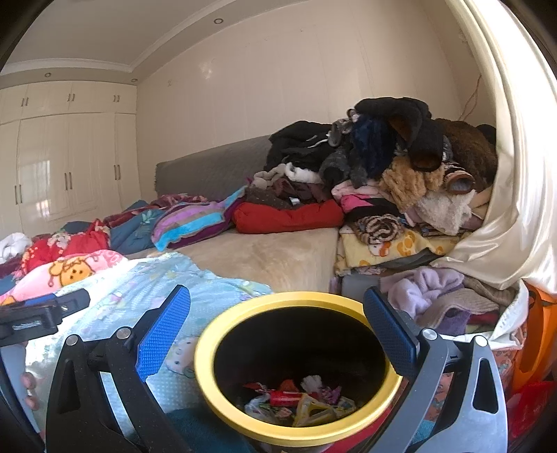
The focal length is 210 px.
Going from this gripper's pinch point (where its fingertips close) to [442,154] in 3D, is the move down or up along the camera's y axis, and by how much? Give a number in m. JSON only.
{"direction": "up", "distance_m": 0.308}

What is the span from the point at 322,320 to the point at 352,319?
5.5 centimetres

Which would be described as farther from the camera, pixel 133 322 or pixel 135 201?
pixel 135 201

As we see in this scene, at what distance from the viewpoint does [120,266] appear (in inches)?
23.75

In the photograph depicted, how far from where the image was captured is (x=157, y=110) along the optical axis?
224.5 cm

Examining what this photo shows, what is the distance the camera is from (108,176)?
2200 mm

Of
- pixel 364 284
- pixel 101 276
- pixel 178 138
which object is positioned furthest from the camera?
pixel 178 138

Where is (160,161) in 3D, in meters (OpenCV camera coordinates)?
(-1.522, -0.883, 2.407)

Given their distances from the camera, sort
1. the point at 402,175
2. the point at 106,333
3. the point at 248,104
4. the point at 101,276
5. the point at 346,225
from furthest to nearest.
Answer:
the point at 248,104 → the point at 346,225 → the point at 402,175 → the point at 101,276 → the point at 106,333

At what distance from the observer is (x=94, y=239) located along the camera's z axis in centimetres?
72.2

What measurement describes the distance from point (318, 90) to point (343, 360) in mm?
1838

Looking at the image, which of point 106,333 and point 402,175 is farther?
point 402,175

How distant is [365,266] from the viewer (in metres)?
0.822

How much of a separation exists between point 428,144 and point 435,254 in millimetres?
419

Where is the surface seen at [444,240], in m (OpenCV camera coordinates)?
(0.659, 0.044, 0.647)

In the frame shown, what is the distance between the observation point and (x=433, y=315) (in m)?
0.368

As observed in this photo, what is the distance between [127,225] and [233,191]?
0.961 m

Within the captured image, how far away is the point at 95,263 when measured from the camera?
549mm

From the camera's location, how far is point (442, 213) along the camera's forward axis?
613mm

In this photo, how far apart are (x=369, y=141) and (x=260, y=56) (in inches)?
63.72

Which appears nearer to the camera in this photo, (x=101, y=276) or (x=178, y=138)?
(x=101, y=276)

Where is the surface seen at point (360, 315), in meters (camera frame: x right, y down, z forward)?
(0.132, 0.136, 0.300)

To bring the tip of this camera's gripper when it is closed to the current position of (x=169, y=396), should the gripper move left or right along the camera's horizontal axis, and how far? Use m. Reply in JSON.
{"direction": "left", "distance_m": 0.146}

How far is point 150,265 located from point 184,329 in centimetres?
42.4

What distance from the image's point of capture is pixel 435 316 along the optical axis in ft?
1.177

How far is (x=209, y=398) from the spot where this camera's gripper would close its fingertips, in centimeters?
15.2

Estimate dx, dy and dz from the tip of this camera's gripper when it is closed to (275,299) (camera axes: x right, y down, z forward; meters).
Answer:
(-0.004, 0.085, 0.227)
